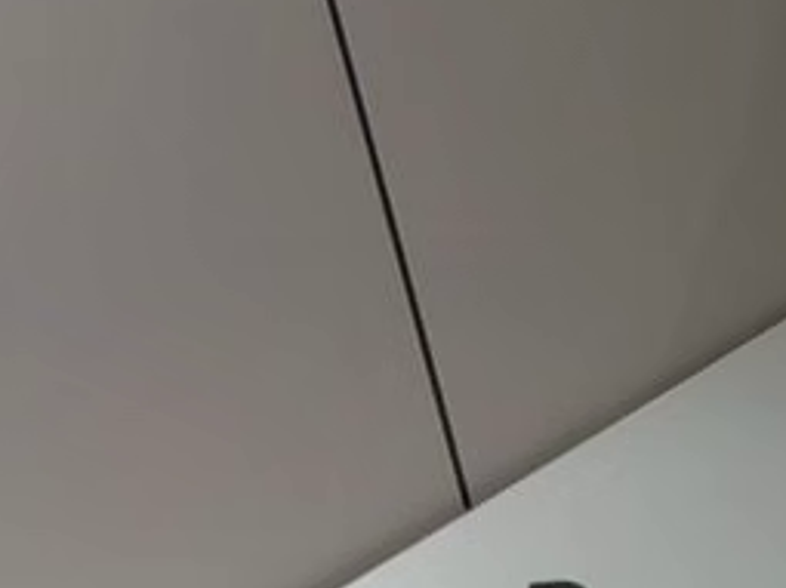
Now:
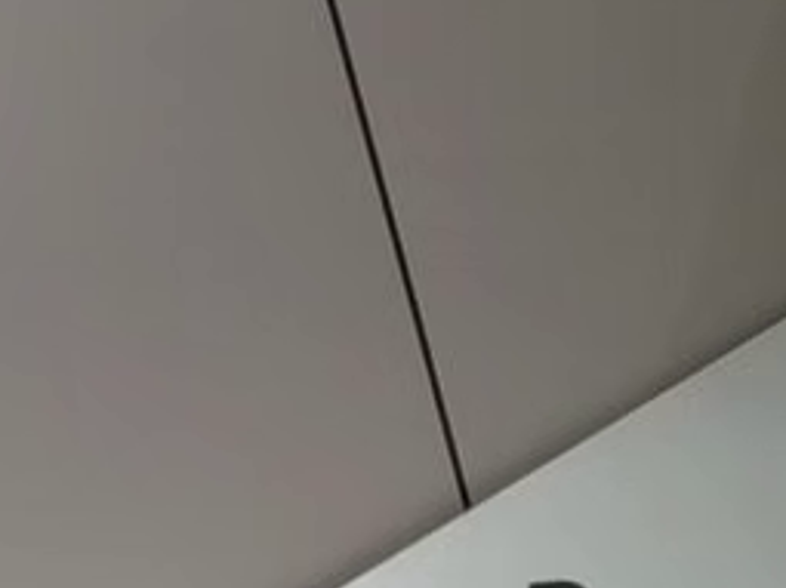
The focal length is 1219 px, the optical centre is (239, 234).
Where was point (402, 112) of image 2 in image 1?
[402, 112]
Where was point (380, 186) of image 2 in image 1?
[381, 186]
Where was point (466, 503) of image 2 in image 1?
[467, 503]
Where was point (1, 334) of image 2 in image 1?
[2, 334]
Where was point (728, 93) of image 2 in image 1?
[729, 94]
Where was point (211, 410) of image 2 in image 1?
[211, 411]
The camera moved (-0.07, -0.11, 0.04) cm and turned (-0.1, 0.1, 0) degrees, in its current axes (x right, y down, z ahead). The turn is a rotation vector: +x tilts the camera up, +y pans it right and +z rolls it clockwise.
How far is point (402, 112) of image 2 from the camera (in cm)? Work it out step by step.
In image 1: (402, 112)
Lens distortion: small
Without the rotation = (402, 112) rotated by (0.1, -0.1, 0) degrees = (400, 110)
Shift in x = 400 - 402 = -2 px, too small to triangulate
Estimated depth ≈ 56.2 cm
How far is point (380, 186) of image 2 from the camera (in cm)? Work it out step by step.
In image 1: (381, 186)
Lens distortion: small
Without the rotation = (381, 186) rotated by (0.1, -0.1, 0) degrees = (379, 184)
Shift in y = 184 - 186 = -2 px, too small to triangulate
Estimated depth ≈ 56.4 cm
